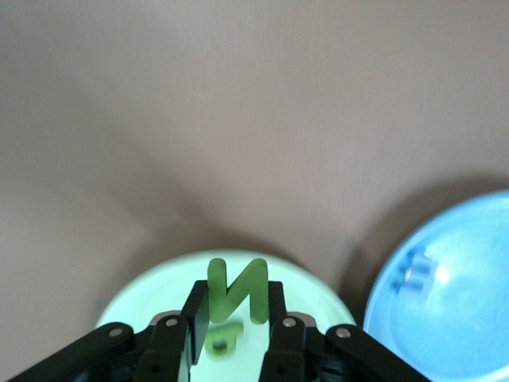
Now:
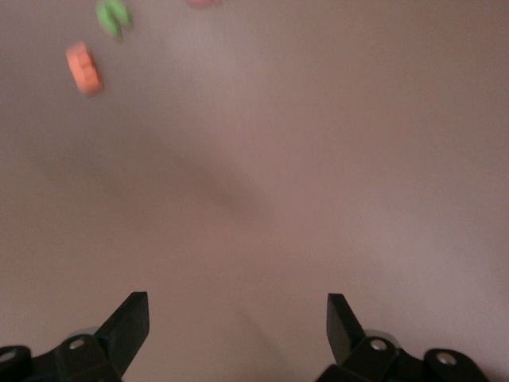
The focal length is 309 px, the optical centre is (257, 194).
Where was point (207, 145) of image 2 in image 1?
out of view
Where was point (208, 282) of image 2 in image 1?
[169, 67]
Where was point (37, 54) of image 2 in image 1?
out of view
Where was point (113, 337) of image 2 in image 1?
on the gripper
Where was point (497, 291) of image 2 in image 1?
out of view
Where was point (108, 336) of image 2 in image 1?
on the gripper
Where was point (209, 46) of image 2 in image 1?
out of view
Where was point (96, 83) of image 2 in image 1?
out of view
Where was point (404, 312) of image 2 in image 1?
[429, 112]
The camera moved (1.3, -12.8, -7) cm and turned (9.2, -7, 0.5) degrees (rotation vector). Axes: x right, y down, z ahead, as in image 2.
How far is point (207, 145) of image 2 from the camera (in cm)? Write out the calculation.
Same point in image 1: out of view, so can't triangulate
Estimated depth ≈ 27.3 cm
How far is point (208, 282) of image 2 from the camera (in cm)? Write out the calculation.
Same point in image 1: (169, 67)
Lens distortion: small
Corrected for the turn = (169, 67) rotated by (-9.2, 7, -0.5) degrees = (211, 125)
Shift in y = 125 - 282 = -157 px
Pixels from centre = 125 - 194 = -69 px
Depth = (focal length * move down - pixels from centre * move ahead) / shift = (309 * (-12.8) - (-69) * (-7)) / (-157) = (-3955.2 - 483) / (-157) = -4438.2 / (-157) = 28.3 cm
